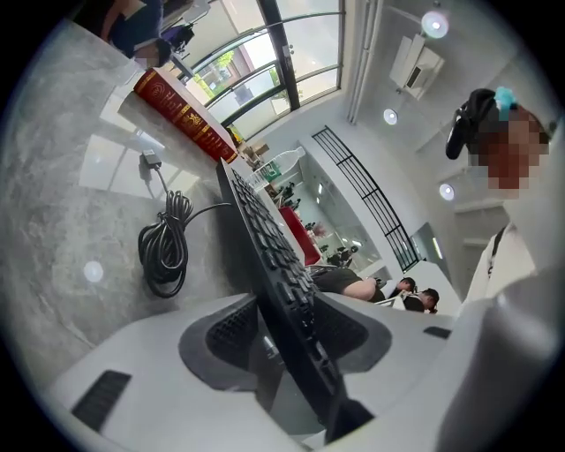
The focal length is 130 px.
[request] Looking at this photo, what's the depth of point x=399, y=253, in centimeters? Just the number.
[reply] 339.2
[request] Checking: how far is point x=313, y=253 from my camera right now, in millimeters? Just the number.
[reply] 1500
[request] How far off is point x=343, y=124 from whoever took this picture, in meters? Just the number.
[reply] 3.789
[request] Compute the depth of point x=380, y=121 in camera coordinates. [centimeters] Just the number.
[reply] 339.5
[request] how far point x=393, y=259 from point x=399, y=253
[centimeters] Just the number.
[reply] 31.0
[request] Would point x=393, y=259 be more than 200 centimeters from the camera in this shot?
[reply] yes
